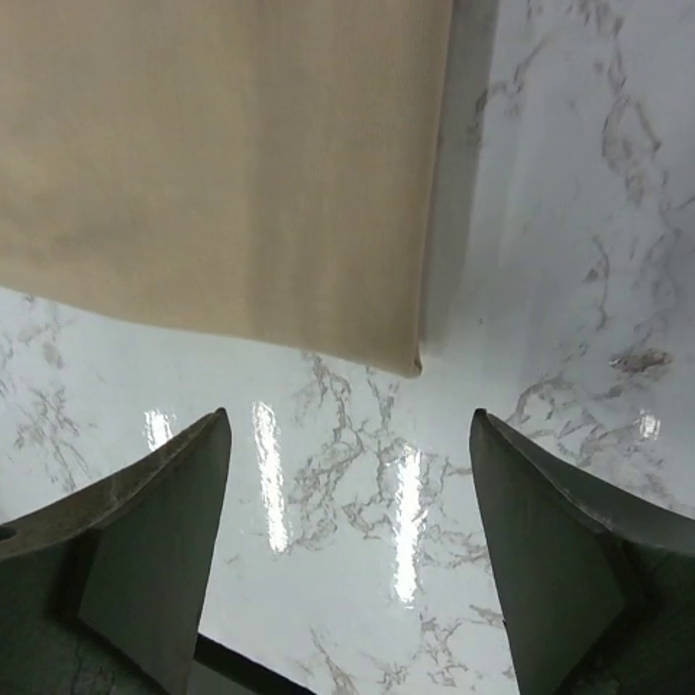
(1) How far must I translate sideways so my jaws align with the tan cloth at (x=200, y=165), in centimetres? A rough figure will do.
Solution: Left: 4 cm
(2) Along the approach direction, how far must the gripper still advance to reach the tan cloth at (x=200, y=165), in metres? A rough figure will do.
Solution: 0.07 m
